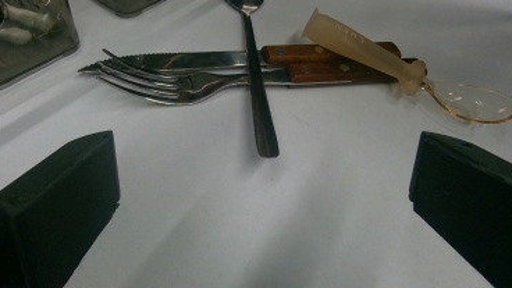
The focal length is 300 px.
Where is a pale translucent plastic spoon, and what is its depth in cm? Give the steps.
Position in the image: (475, 103)
Edges: (307, 27), (510, 119)
Size in the image = √((510 − 307)² + (119 − 27)²) = 223 px
Physical size ≈ 14.4 cm
Depth = focal length × physical size / size in the image = 300 × 14.4 / 223 = 19.4 cm
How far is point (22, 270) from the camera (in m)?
0.051
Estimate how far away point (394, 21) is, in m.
0.251
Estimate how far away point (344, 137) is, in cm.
16.7
